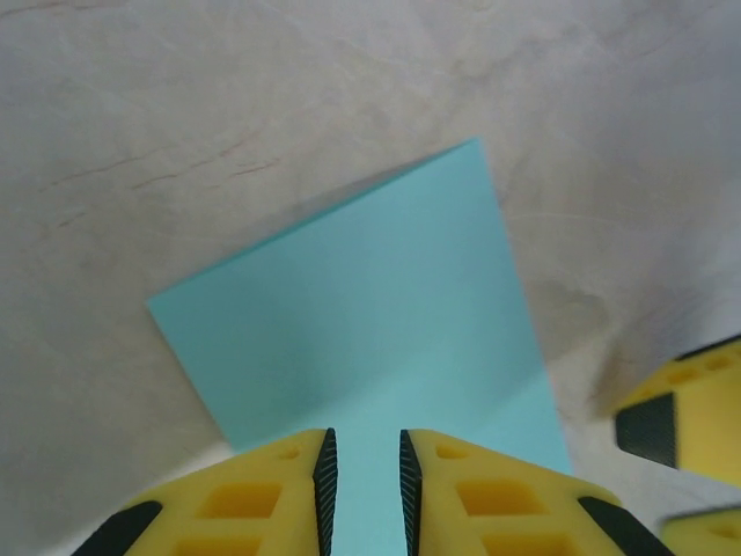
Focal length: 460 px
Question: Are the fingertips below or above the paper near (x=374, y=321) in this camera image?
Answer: below

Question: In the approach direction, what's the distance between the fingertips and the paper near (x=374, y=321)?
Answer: approx. 3.2 cm

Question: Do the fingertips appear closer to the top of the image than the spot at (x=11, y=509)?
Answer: yes

